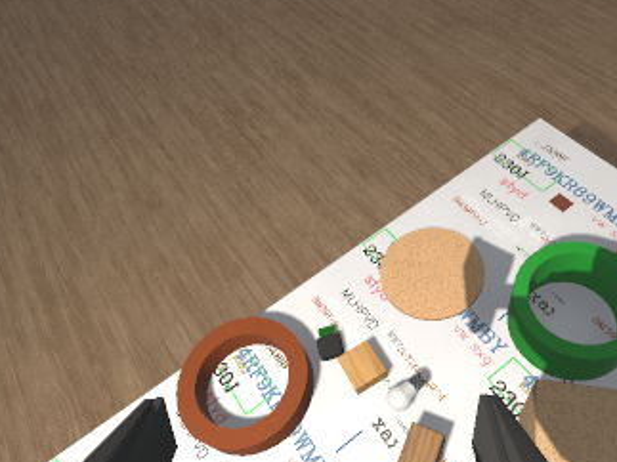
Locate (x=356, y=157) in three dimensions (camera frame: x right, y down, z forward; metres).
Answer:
(0.136, -0.204, 1.392)

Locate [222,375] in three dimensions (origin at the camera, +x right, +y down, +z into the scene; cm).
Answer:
(-7.1, 12.3, 43.5)

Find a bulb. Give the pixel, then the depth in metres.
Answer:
(405,392), 0.370 metres

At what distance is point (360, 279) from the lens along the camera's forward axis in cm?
45.5

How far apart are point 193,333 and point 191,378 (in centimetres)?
81.0

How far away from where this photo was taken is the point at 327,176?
1.376m

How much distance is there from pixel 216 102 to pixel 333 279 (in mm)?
1317

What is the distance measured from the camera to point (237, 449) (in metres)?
0.373

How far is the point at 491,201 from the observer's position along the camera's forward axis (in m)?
0.469

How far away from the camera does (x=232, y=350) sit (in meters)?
0.441

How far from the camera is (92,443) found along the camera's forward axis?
1.406ft

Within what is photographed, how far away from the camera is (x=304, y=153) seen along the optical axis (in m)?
1.445

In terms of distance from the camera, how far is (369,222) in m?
1.258

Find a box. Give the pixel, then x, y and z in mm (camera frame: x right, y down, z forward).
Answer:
[612, 455], at (166, 123, 252)

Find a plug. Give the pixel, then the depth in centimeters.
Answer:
(329, 344), 41.5 centimeters
